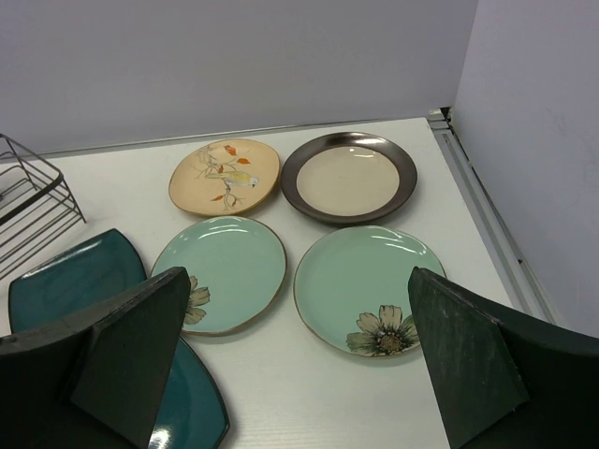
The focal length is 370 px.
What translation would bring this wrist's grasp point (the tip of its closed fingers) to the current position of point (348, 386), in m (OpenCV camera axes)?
(0.059, 0.164, 0.265)

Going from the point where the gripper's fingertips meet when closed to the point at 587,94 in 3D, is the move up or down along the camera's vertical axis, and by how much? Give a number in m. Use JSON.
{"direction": "up", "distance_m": 0.157}

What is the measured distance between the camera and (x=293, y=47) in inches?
25.68

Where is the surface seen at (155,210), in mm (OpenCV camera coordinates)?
(-244, -23, 641)

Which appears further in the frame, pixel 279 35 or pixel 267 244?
pixel 279 35

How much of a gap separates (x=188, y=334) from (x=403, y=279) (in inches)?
11.41

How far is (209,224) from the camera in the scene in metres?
0.587

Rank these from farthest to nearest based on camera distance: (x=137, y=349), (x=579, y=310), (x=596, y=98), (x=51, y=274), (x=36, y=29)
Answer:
(x=36, y=29) → (x=51, y=274) → (x=579, y=310) → (x=596, y=98) → (x=137, y=349)

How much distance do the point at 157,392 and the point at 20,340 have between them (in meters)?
0.055

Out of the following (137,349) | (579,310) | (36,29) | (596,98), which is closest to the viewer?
(137,349)

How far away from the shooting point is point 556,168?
17.63 inches

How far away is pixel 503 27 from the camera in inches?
21.08

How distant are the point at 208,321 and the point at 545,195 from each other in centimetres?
46.6

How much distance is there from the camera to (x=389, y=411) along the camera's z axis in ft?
1.288

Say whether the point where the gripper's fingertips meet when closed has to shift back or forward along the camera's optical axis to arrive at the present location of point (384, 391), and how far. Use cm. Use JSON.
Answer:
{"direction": "forward", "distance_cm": 25.7}

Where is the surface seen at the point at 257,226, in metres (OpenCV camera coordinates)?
(-0.059, 0.006, 0.574)

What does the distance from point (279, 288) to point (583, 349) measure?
0.434 meters

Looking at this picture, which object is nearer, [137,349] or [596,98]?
[137,349]

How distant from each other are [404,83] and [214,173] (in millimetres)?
403

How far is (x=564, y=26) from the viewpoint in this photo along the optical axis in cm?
41.1

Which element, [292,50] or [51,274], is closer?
[51,274]

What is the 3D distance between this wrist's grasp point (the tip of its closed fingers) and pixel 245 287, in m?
0.371

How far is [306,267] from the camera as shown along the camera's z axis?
0.507 m

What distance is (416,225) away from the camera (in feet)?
1.814

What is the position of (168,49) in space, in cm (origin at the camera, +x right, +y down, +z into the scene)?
(-22.5, -30.9, 64.8)

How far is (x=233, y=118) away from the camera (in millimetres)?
764

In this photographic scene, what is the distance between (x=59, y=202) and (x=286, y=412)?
56.1 centimetres
